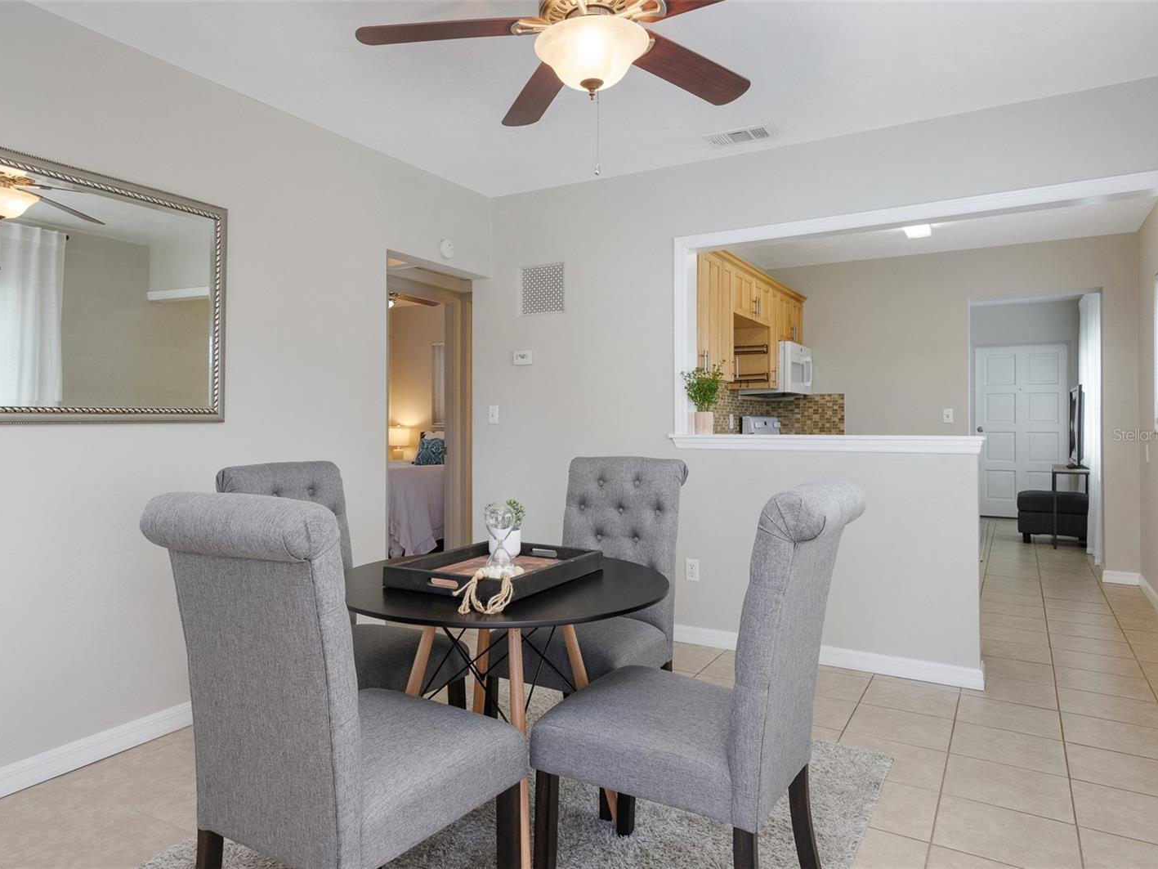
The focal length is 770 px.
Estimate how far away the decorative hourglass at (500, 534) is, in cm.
210.4
